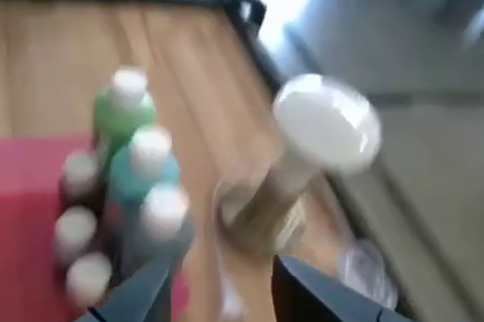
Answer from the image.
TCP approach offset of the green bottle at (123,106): 233 millimetres
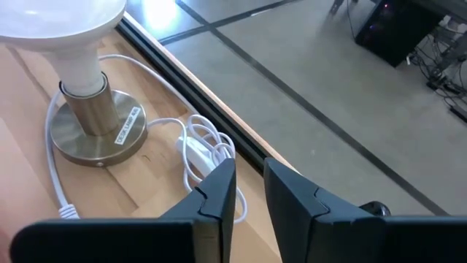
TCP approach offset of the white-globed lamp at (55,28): 47 millimetres
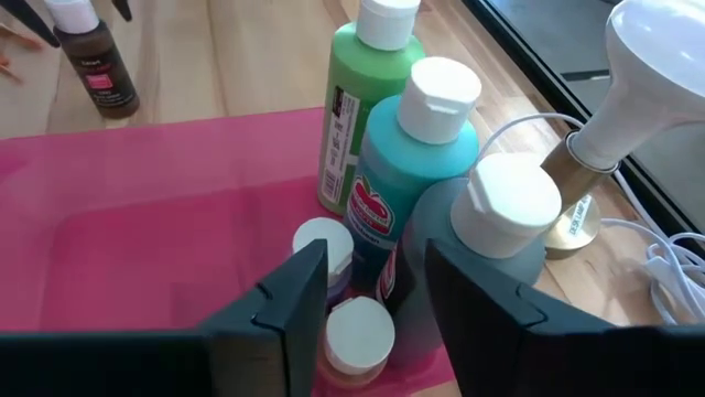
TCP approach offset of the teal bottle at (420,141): 44 millimetres
